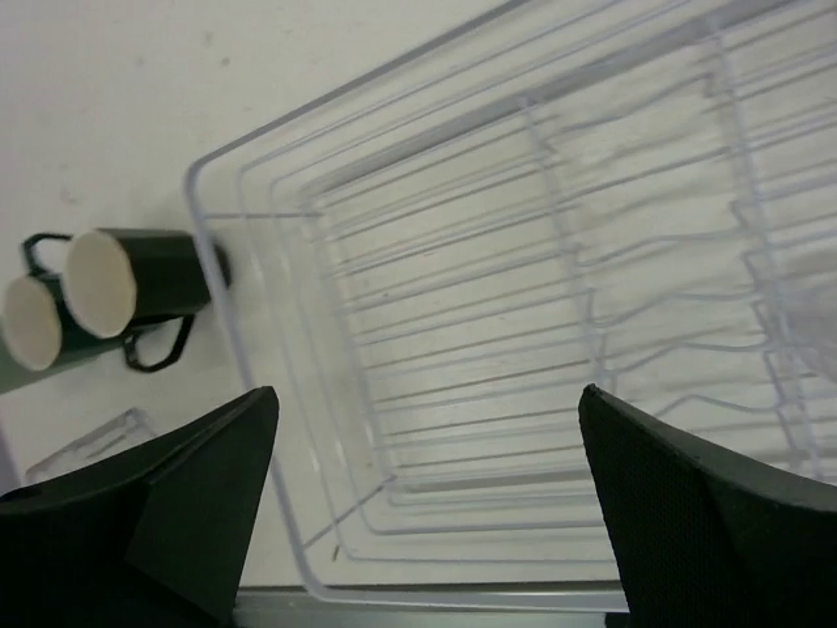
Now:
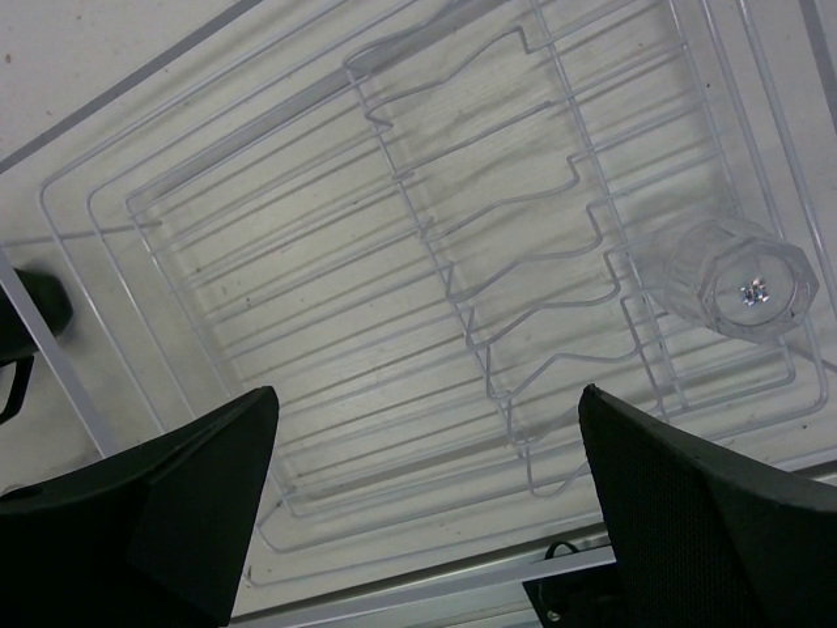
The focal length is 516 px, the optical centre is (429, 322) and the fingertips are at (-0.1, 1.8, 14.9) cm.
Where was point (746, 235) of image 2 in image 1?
out of view
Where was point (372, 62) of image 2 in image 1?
[544, 90]
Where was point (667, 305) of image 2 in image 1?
[818, 366]
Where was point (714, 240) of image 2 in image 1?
out of view
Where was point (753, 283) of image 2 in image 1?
out of view
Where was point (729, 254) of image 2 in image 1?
out of view
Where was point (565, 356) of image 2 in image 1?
[699, 398]
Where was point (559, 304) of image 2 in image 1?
[697, 345]
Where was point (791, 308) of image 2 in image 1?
out of view
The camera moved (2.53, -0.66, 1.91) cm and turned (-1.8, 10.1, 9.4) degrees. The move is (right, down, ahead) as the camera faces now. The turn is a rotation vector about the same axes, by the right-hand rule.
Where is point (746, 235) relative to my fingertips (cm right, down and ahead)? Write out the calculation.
Match in image 1: out of view, so can't triangulate
Depth by eye ≈ 23.3 cm
Right of the camera ≈ 14.5 cm
Down from the camera ≈ -4.0 cm
From the fingertips = (right, down, depth) - fingertips = (14.5, -4.0, 23.3) - (-0.1, 1.8, 14.9) = (14.6, -5.8, 8.4) cm
Would the fingertips close on that exact spot? no
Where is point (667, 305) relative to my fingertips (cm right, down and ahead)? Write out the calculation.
Match in image 1: (818, 366)
Lens distortion: small, but the parallax is too slight for a reliable depth
Depth by eye ≈ 30.9 cm
Right of the camera = (x - centre x) · depth / focal length = (667 - 429) · 30.9 / 516 = 14.3 cm
Down from the camera = (y - centre y) · depth / focal length = (305 - 322) · 30.9 / 516 = -1.0 cm
From the fingertips = (right, down, depth) - fingertips = (14.3, -1.0, 30.9) - (-0.1, 1.8, 14.9) = (14.4, -2.8, 16.0) cm
Would the fingertips close on that exact spot? no
